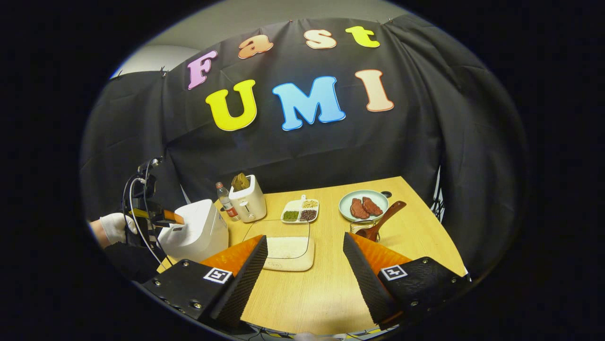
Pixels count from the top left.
From the camera's viewpoint, the closer of the wooden table at (x=416, y=246) and the small bottle at (x=226, y=201) is the wooden table.
The estimated depth of the white toaster at (x=248, y=201) from the camera is 55.8 centimeters.
Relative to the camera, the cooker at (x=194, y=232) sits at a depth of 34.2 centimeters.
The spot at pixel (x=373, y=252) is at a depth of 9.5 centimeters.
